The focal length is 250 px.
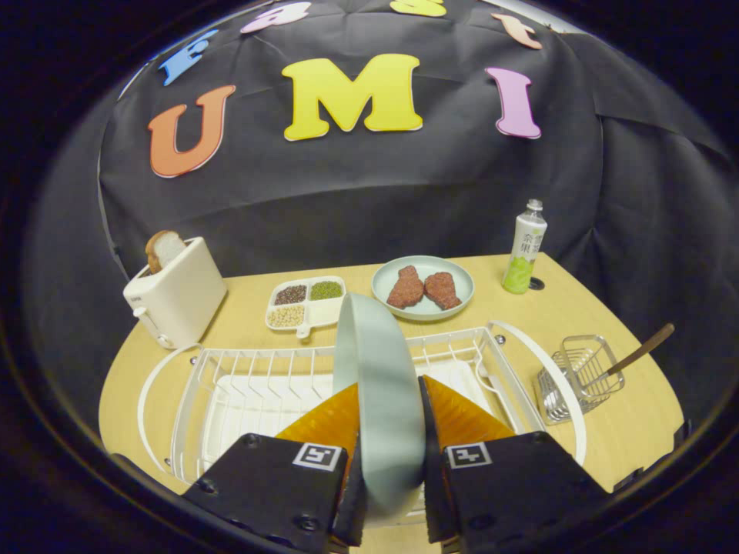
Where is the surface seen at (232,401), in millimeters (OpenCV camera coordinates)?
(-201, 197, 267)

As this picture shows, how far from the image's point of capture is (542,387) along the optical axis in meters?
0.226

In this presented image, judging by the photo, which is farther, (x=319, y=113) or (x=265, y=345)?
(x=319, y=113)

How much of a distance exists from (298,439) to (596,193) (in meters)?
1.073

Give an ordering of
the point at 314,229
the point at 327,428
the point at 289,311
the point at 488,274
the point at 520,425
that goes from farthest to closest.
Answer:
the point at 314,229, the point at 488,274, the point at 289,311, the point at 520,425, the point at 327,428

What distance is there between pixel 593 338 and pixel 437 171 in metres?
0.559

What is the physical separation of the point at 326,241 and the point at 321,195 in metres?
0.150

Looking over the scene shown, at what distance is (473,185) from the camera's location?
1.941 ft

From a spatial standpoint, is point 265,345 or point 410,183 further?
point 410,183

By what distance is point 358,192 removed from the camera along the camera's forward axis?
1.976 ft

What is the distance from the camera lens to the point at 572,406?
4.36 inches

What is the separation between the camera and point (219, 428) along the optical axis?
21.8cm

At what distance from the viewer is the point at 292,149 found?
1.732 feet

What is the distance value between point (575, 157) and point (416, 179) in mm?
588

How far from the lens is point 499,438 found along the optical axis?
0.059 m

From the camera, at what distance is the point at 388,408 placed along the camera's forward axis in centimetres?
8.7

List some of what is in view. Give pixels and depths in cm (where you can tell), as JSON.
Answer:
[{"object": "white dish rack", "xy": [243, 385], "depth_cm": 29.6}, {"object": "spoon", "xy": [637, 352]}, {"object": "worktop", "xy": [589, 308], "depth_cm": 36.4}, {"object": "wire basket", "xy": [581, 377]}, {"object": "pale plate", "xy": [380, 385]}]

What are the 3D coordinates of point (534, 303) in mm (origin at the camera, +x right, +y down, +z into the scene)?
(327, 60, 413)
